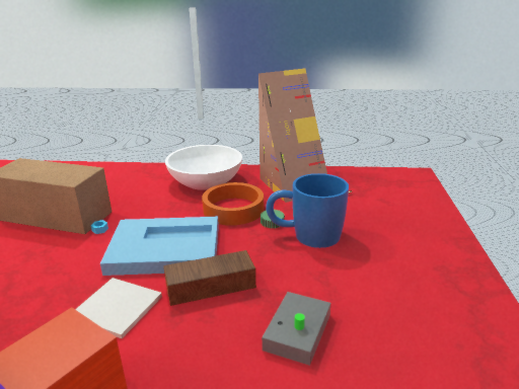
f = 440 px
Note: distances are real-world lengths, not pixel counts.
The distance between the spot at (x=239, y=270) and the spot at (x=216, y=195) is 0.222 m.
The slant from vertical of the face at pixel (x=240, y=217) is 0°.
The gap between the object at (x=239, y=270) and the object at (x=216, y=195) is 0.106 m.
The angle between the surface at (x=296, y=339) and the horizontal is 0°.
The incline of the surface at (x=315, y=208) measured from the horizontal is 89°.
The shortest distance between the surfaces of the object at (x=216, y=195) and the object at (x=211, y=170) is 0.009 m.
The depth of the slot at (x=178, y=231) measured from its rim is 0.009 m.
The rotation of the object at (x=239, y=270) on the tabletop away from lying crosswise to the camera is 17°.
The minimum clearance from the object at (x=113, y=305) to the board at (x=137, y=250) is 0.013 m.
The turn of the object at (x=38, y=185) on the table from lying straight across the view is 16°.
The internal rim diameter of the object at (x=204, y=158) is 0.119 m.
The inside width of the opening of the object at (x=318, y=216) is 0.065 m.
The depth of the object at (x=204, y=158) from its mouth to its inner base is 0.041 m.
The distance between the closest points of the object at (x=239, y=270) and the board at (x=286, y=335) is 0.043 m.
